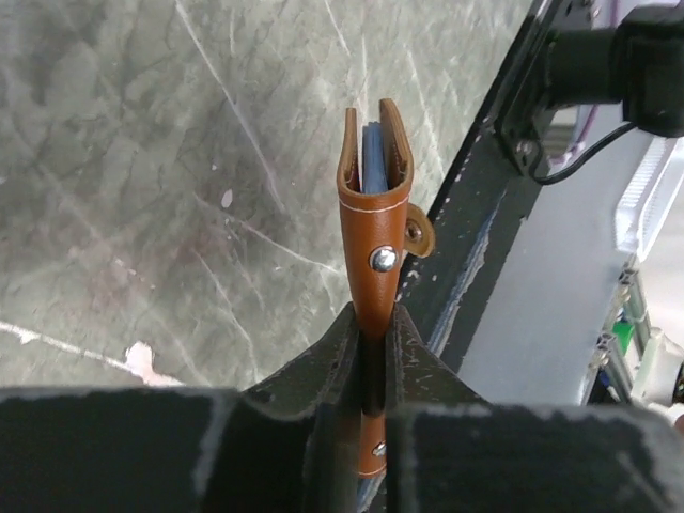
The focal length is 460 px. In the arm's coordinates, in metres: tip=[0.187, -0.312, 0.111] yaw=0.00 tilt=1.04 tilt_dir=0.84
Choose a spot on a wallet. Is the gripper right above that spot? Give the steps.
Wallet: at (385, 224)
Spot straight below the gripper: (218, 265)
Gap right in the image ≈ -0.026 m, ignoring height (the point only appears right of the landing spot because of the viewpoint)
Gap up in the image ≈ 0.033 m
Image right, in the arm's axes = (cos(yaw), sin(yaw)) = (cos(0.00), sin(0.00)) = (1.000, 0.000)
Image up, in the arm's axes = (-sin(yaw), cos(yaw)) = (0.000, 1.000)
Move = gap right × image right + gap up × image up = -0.026 × (1.000, 0.000) + 0.033 × (0.000, 1.000) = (-0.026, 0.033) m
Goal = tip + move = (0.187, -0.312) + (-0.026, 0.033) = (0.161, -0.279) m
Length of the move = √((-0.026)² + 0.033²) = 0.042 m
Lined up (within 0.02 m)? 0.042 ≥ 0.02, so no
